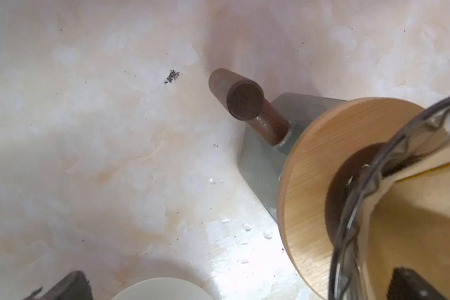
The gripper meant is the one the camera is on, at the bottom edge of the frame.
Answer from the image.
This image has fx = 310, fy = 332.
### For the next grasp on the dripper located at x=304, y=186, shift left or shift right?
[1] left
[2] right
[2]

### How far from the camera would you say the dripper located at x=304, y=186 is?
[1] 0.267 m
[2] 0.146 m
[2]

